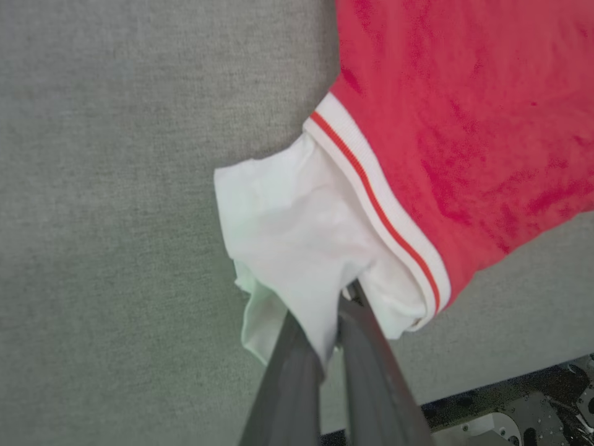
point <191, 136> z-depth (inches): 5.2
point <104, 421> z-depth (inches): 5.6
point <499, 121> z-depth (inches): 5.4
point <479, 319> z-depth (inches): 6.1
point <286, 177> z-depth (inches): 4.9
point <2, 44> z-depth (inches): 5.1
